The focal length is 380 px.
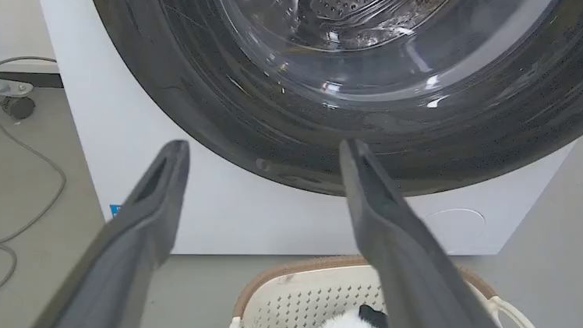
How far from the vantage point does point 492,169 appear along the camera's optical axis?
16.23 inches

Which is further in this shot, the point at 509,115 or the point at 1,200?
the point at 1,200

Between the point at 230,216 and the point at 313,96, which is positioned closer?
the point at 313,96

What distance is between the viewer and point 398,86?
0.426 m

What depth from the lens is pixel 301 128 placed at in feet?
1.327

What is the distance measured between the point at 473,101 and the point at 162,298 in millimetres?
490

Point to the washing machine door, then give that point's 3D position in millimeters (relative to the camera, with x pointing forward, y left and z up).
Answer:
[166,51], at (324, 111, 98)

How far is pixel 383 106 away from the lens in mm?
425

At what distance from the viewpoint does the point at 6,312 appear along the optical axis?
526 mm

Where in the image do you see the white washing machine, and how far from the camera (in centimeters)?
(213, 223), 53.9 centimeters

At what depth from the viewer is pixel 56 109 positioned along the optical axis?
87.8 centimetres

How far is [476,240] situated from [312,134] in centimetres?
36.1

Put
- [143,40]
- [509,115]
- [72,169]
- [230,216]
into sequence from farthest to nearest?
[72,169], [230,216], [509,115], [143,40]

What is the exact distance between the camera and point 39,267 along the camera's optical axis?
0.580 meters

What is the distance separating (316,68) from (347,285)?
0.265 m

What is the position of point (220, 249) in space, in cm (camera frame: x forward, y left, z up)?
(58.2, 10.8, -12.9)

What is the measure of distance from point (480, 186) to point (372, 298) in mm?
206

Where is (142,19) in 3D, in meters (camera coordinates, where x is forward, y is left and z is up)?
(0.301, 0.124, 0.120)

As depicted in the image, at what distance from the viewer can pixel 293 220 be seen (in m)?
0.543
